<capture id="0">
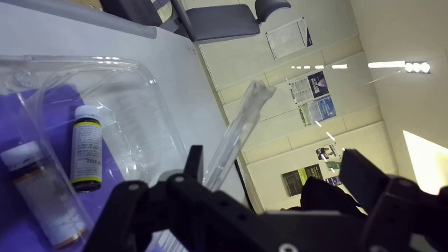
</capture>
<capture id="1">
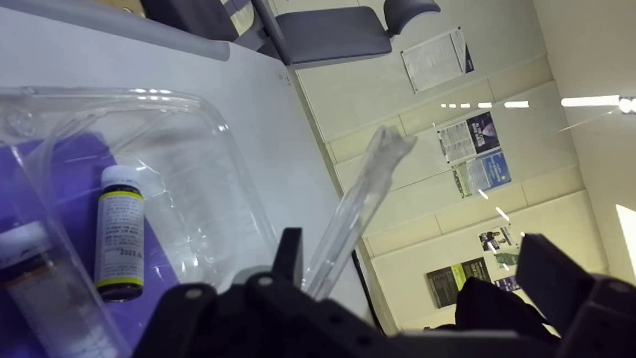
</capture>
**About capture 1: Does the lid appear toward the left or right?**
left

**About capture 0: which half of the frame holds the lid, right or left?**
left

